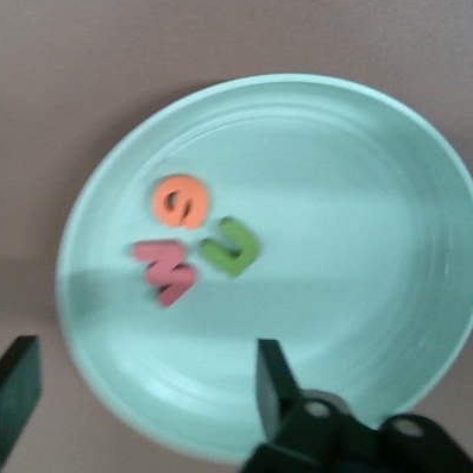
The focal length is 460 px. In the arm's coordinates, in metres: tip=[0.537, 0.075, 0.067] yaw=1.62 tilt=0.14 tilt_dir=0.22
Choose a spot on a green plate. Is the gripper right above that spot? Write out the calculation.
Green plate: at (369, 259)
Where the gripper would land: (154, 276)
Offset right in the picture ≈ 0.108 m
Offset up in the picture ≈ 0.005 m
Picture right, in the arm's axes = (cos(yaw), sin(yaw)) = (cos(1.62), sin(1.62)) = (-0.049, 0.999)
Picture up, in the arm's axes = (-sin(yaw), cos(yaw)) = (-0.999, -0.049)
Move = offset right * picture right + offset up * picture up = 0.108 * (-0.049, 0.999) + 0.005 * (-0.999, -0.049) = (-0.010, 0.108) m
Target = tip + move = (0.537, 0.075) + (-0.010, 0.108) = (0.527, 0.183) m
Distance to move = sqrt((-0.010)^2 + 0.108^2) = 0.108 m
Lined up (within 0.02 m)? 0.108 >= 0.02, so no
